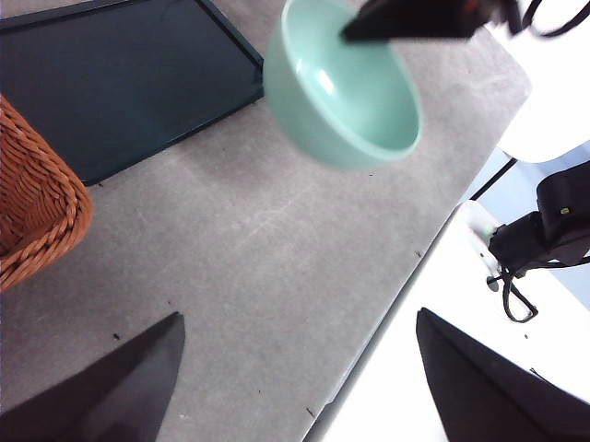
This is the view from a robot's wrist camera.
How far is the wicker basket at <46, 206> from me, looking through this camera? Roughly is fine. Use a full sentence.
The distance from the camera to the wicker basket at <46, 206> is 27 centimeters.

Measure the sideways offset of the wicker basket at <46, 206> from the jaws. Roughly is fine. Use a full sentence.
The horizontal offset in the image from the tool tip to the wicker basket at <46, 206> is 16 centimeters to the left.

